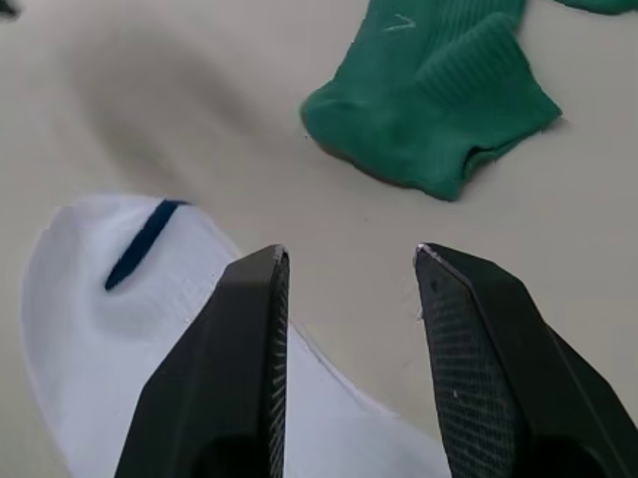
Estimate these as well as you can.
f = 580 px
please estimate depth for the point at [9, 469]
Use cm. 18.8 cm from the camera.
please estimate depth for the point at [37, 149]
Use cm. 28.4 cm from the camera.
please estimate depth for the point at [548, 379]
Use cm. 6.5 cm from the camera.
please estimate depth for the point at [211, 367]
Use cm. 6.6 cm from the camera.
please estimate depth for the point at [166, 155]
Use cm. 26.2 cm from the camera.
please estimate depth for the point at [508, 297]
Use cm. 7.5 cm from the camera.
